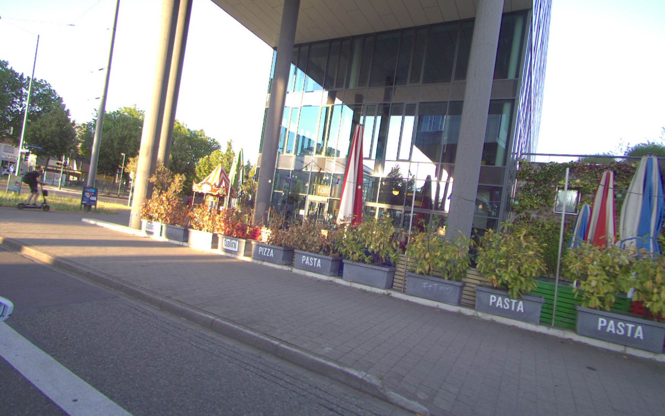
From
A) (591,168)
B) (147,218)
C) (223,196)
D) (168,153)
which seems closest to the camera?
(147,218)

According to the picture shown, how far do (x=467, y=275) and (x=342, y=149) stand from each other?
1225cm

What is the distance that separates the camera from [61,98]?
51223 millimetres

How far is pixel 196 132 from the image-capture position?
249 ft

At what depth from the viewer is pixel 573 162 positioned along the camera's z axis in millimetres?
16820

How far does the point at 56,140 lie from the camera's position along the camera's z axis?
161 ft

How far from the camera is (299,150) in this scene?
19166 millimetres

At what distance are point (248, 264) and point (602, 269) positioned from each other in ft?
22.1

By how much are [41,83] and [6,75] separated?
4.78 m

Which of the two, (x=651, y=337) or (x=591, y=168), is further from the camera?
(x=591, y=168)

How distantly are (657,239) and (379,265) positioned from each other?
4.36 metres

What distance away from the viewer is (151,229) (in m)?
10.7

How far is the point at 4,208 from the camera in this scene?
46.8 ft

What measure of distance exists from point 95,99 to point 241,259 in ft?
52.4

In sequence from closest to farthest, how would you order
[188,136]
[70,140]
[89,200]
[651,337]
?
[651,337] → [89,200] → [70,140] → [188,136]

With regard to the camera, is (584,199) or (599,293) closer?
(599,293)

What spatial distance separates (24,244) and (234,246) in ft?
13.8

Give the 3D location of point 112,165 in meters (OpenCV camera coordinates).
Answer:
(-38.49, -8.66, 59.43)

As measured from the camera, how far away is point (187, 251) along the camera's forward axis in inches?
350

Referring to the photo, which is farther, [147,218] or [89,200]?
[89,200]

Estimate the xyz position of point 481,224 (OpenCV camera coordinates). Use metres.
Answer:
(7.43, 0.34, 17.26)

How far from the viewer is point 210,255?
28.5ft

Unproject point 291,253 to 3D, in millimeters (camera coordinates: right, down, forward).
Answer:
(-1037, 831, 8266)
